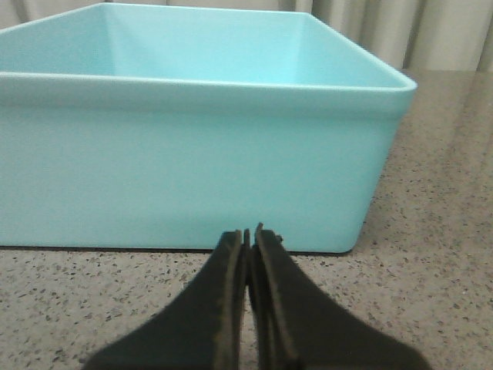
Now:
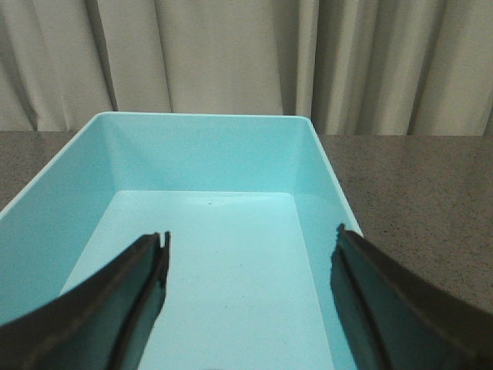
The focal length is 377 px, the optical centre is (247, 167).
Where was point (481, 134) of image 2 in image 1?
[474, 69]
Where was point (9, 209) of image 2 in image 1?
[14, 30]
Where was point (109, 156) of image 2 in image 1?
[109, 48]
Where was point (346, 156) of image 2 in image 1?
hidden
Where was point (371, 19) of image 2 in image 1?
out of view
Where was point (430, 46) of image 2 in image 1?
out of view
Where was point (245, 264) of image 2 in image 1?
hidden
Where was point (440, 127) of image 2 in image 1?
[435, 60]
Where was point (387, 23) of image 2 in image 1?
out of view
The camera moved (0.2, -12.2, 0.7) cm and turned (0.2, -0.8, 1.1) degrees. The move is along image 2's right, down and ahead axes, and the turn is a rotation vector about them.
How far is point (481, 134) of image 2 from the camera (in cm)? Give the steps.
Match in image 1: (474, 69)
Lens distortion: small
Corrected for the turn = (474, 69) rotated by (-0.2, 0.8, -1.1) degrees = (479, 65)
Parallax in y = 65 − 134 = -69 px
Pixels from centre = 65 − 167 = -102 px
Depth = (focal length × move down − pixels from centre × move ahead) ÷ parallax = (377 × (-12.2) − (-102) × 0.7) ÷ (-69) = (-4599.4 − (-71.4)) ÷ (-69) = -4528 ÷ (-69) = 65.6 cm
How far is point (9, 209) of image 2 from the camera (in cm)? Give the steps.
Match in image 1: (14, 30)
Lens distortion: small
Corrected for the turn = (14, 30) rotated by (-0.2, 0.8, -1.1) degrees = (19, 37)
Parallax in y = 37 − 209 = -172 px
Pixels from centre = 37 − 167 = -130 px
Depth = (focal length × move down − pixels from centre × move ahead) ÷ parallax = (377 × (-12.2) − (-130) × 0.7) ÷ (-172) = (-4599.4 − (-91)) ÷ (-172) = -4508.4 ÷ (-172) = 26.2 cm
